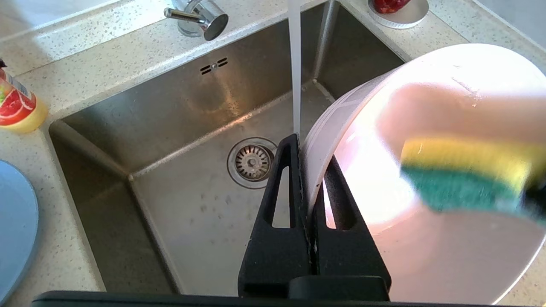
Operator: What's the range from the camera to the surface at (340, 57)?
Robot: Roughly 536 millimeters
Operator: Is it the case that the surface at (408, 250) is closer to the camera than the surface at (271, 39)?
Robot: Yep
Operator: From the camera, how far is the surface at (452, 17)?
Robot: Roughly 460 millimeters
Operator: Estimate the distance from the camera to the surface at (21, 61).
Robot: Roughly 408 millimeters
Operator: What's the range from the camera to the surface at (211, 47)?
Robot: Roughly 437 millimeters
Operator: What distance is the surface at (126, 151) from the camera at?
Robot: Roughly 490 millimeters
Operator: distance between the surface at (452, 17) and the surface at (21, 61)?
Robot: Roughly 677 millimeters
